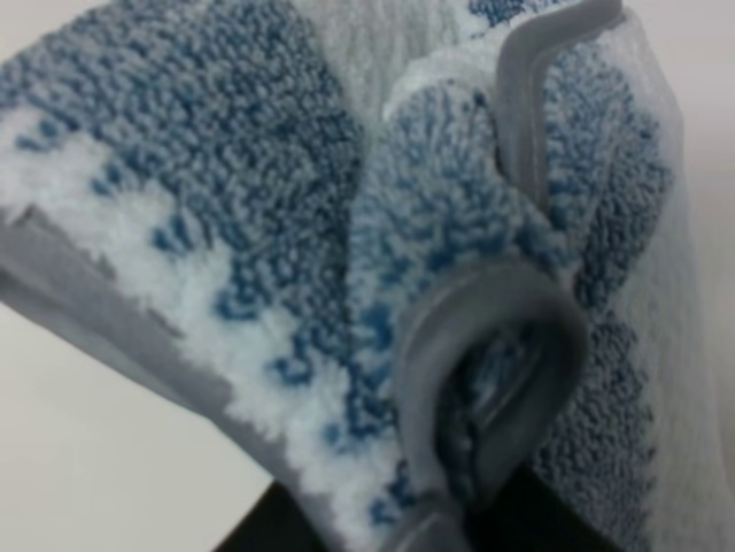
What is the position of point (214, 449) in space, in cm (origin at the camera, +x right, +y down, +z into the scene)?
(-4.9, 5.7, 22.9)

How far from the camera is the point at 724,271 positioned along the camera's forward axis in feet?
0.822

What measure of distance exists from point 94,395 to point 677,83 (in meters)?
0.222

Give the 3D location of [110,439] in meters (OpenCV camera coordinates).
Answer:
(-0.081, 0.052, 0.223)

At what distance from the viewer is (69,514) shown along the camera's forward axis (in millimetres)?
222

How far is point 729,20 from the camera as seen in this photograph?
0.252 m

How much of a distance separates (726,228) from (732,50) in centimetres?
6.4

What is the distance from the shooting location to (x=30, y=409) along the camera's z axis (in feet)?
0.716

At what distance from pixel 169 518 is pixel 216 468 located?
0.021m

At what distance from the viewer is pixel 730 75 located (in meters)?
0.252

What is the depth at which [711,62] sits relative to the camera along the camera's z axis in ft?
0.825

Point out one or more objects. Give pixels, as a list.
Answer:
- squarish terry towel (346, 265)

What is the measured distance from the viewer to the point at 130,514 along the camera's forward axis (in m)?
0.225

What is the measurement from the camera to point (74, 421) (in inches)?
8.69

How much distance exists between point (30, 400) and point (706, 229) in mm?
234
